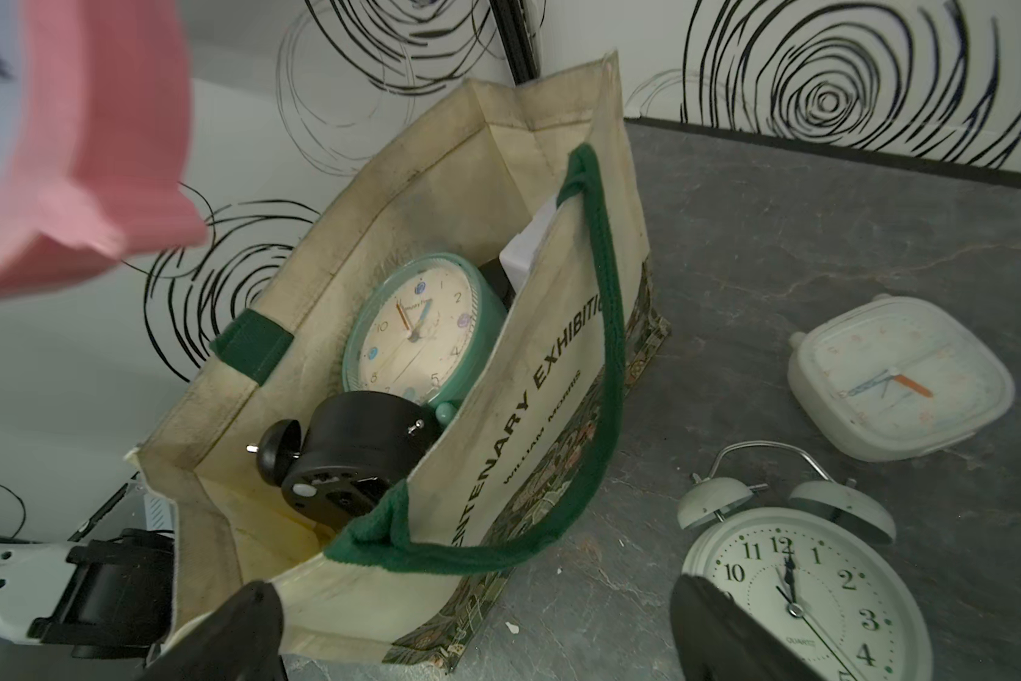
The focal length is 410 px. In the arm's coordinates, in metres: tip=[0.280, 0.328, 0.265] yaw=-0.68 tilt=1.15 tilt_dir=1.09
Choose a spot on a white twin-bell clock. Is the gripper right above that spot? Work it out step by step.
White twin-bell clock: pixel (808, 596)
Going straight down, the gripper lands at: (623, 664)
Error right in the image ≈ 0.112 m
Error up in the image ≈ 0.027 m
Image right, in the arm's axes = (cos(yaw), sin(yaw)) = (cos(-0.68), sin(-0.68)) = (0.778, -0.629)
Image up, in the arm's axes = (-sin(yaw), cos(yaw)) = (0.629, 0.778)
Move = error right × image right + error up × image up = 0.112 × (0.778, -0.629) + 0.027 × (0.629, 0.778) = (0.104, -0.049) m
Target = tip + move = (0.280, 0.328) + (0.104, -0.049) = (0.384, 0.279) m
Distance to move = √(0.104² + (-0.049)²) = 0.115 m
Lined up (within 0.02 m)? 0.115 ≥ 0.02, so no
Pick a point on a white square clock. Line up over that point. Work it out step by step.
White square clock: pixel (897, 381)
Going straight down, the gripper lands at: (623, 664)
Error right in the image ≈ 0.206 m
Error up in the image ≈ 0.138 m
Image right, in the arm's axes = (cos(yaw), sin(yaw)) = (cos(-0.68), sin(-0.68)) = (0.778, -0.629)
Image up, in the arm's axes = (-sin(yaw), cos(yaw)) = (0.629, 0.778)
Move = error right × image right + error up × image up = 0.206 × (0.778, -0.629) + 0.138 × (0.629, 0.778) = (0.247, -0.022) m
Target = tip + move = (0.280, 0.328) + (0.247, -0.022) = (0.527, 0.306) m
Distance to move = √(0.247² + (-0.022)²) = 0.248 m
Already lined up (within 0.02 m)? 0.248 ≥ 0.02, so no
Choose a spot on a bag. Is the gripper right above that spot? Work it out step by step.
Bag: pixel (536, 355)
Going straight down, the gripper lands at: (623, 664)
Error right in the image ≈ 0.006 m, after correcting for the viewing angle (in raw pixels, the point is left of the landing spot)
Error up in the image ≈ 0.107 m
Image right, in the arm's axes = (cos(yaw), sin(yaw)) = (cos(-0.68), sin(-0.68)) = (0.778, -0.629)
Image up, in the arm's axes = (-sin(yaw), cos(yaw)) = (0.629, 0.778)
Move = error right × image right + error up × image up = 0.006 × (0.778, -0.629) + 0.107 × (0.629, 0.778) = (0.072, 0.079) m
Target = tip + move = (0.280, 0.328) + (0.072, 0.079) = (0.352, 0.407) m
Distance to move = √(0.072² + 0.079²) = 0.107 m
Lined up (within 0.02 m)? 0.107 ≥ 0.02, so no
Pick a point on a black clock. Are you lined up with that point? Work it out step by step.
Black clock: pixel (358, 457)
Going straight down, the gripper lands at: (623, 664)
Error right in the image ≈ -0.090 m
Error up in the image ≈ 0.073 m
Image right, in the arm's axes = (cos(yaw), sin(yaw)) = (cos(-0.68), sin(-0.68)) = (0.778, -0.629)
Image up, in the arm's axes = (-sin(yaw), cos(yaw)) = (0.629, 0.778)
Move = error right × image right + error up × image up = -0.090 × (0.778, -0.629) + 0.073 × (0.629, 0.778) = (-0.024, 0.113) m
Target = tip + move = (0.280, 0.328) + (-0.024, 0.113) = (0.256, 0.441) m
Distance to move = √((-0.024)² + 0.113²) = 0.116 m
Lined up (within 0.02 m)? 0.116 ≥ 0.02, so no
